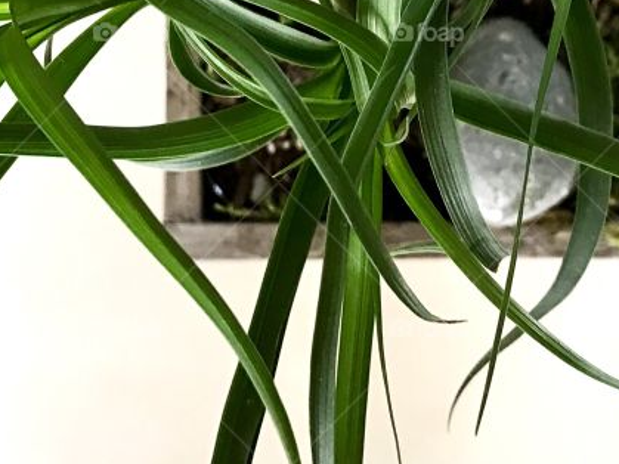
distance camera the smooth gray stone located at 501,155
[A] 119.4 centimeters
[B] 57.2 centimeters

[B] 57.2 centimeters

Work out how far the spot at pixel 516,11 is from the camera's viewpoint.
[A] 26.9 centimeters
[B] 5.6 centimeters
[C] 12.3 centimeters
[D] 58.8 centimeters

[D] 58.8 centimeters

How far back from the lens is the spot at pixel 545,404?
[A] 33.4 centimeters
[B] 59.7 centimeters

[B] 59.7 centimeters

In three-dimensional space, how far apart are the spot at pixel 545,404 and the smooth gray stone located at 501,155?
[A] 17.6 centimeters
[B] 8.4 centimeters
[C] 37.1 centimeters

[B] 8.4 centimeters

